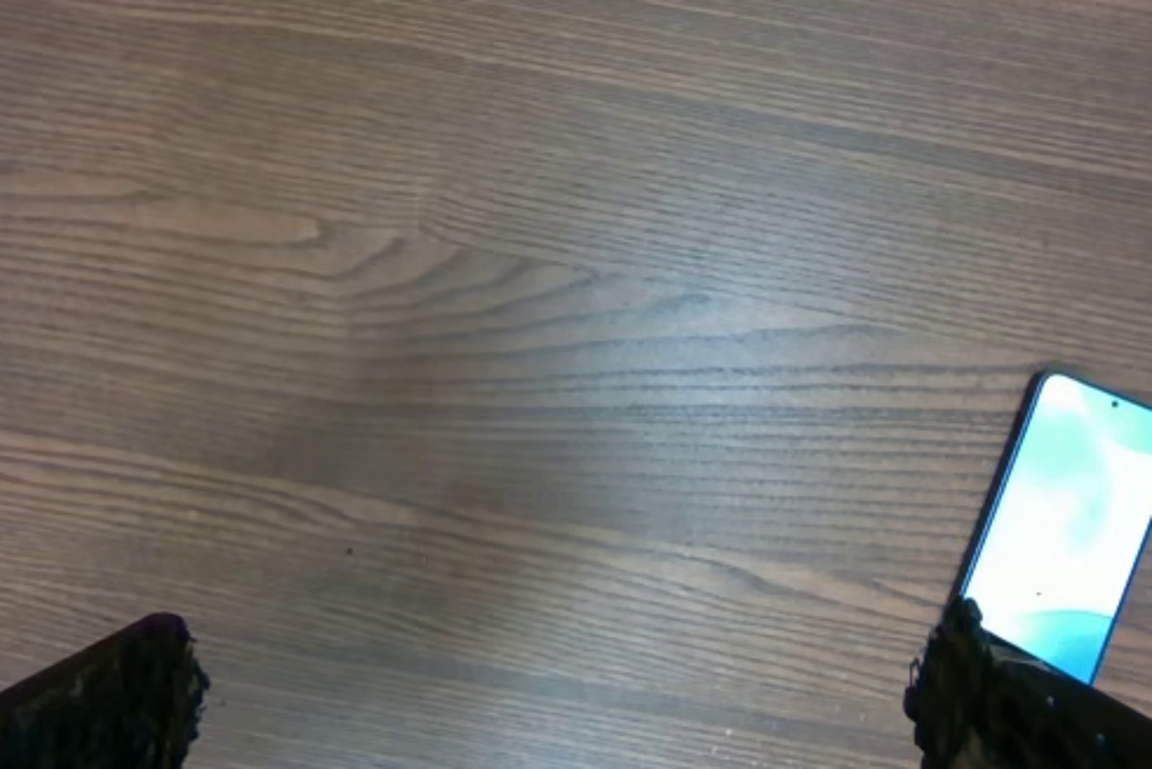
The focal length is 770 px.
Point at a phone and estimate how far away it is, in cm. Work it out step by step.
Position in the image: (1089, 462)
Opposite edges: (991, 496), (1141, 552)
Size in pixels = √((1141 - 991)² + (552 - 496)²) = 160 px
Real size ≈ 7.8 cm
Depth = focal length · real size / size in pixels = 770 · 7.8 / 160 = 37.5 cm
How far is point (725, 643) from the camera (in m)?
0.36
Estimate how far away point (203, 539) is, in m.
0.36
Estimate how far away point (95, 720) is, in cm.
7.5
